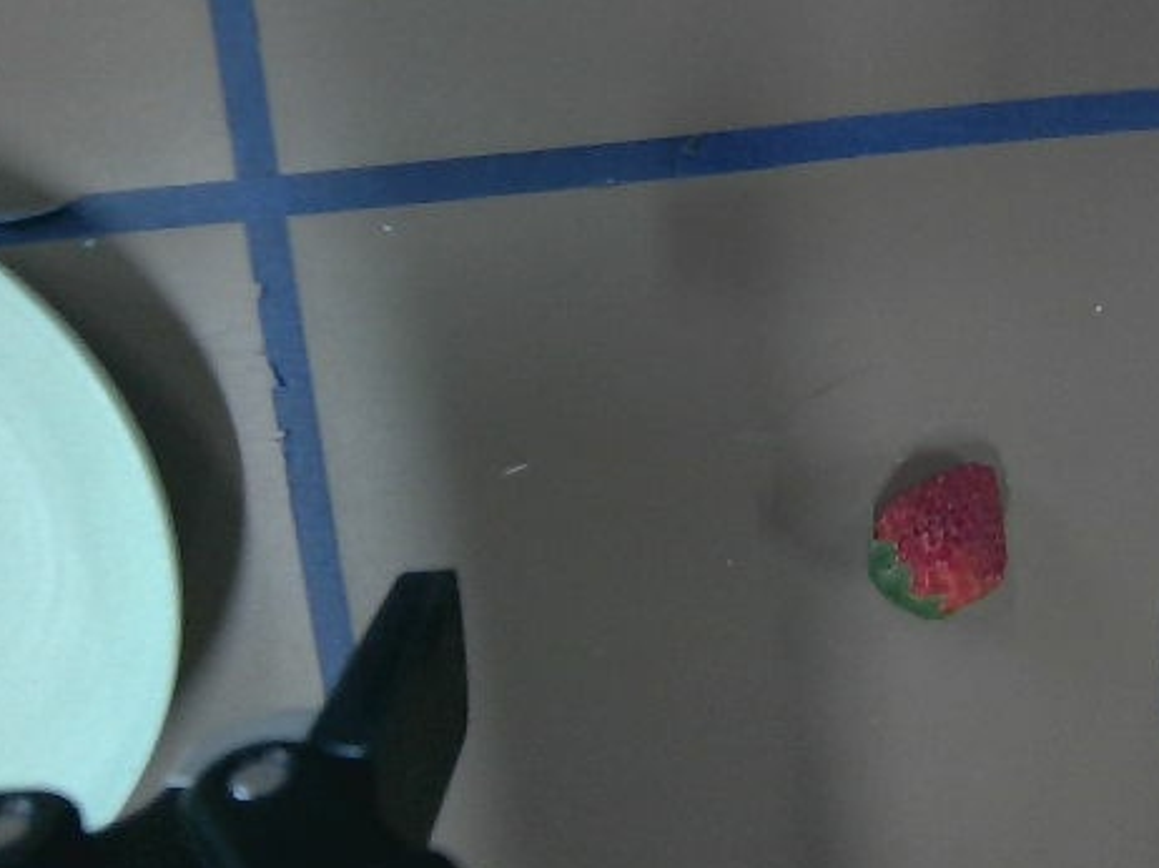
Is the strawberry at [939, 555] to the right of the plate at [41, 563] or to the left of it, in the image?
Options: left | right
right
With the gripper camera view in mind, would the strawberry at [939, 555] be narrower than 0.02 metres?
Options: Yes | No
No
